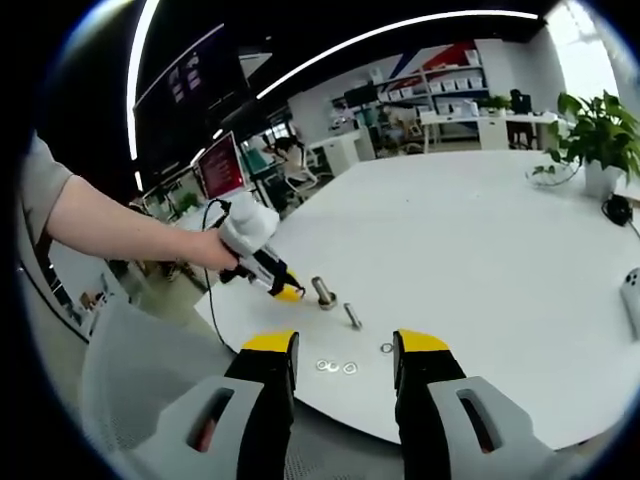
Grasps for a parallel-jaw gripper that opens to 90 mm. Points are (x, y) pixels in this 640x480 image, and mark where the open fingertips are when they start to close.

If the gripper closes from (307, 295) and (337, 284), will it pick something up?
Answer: Yes

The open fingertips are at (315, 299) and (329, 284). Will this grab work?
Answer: Yes

